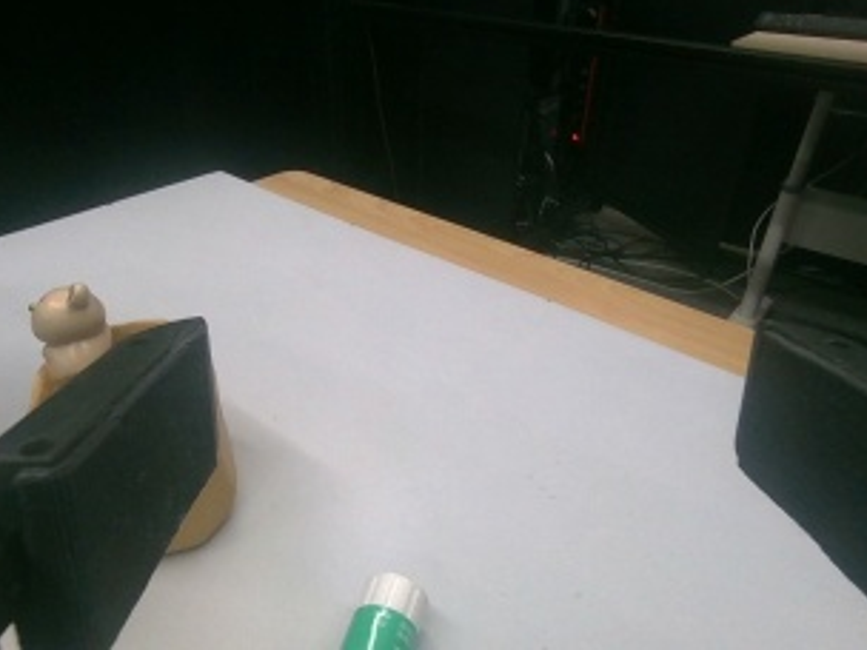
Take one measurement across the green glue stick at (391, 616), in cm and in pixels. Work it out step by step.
Real span ≈ 2.0 cm
Endpoints: (361, 609), (416, 623)
Span in pixels = sqrt((416 - 361)^2 + (623 - 609)^2) = 57 px
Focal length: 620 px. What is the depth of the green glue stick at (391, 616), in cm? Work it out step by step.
Depth = focal length * real span / span in pixels = 620 * 2.0 / 57 = 21.8 cm
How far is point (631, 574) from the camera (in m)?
0.262
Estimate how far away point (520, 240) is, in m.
1.849
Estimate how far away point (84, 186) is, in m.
1.055
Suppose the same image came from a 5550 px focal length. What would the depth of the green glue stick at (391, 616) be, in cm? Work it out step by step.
Depth = focal length * real span / span in pixels = 5550 * 2.0 / 57 = 194.7 cm
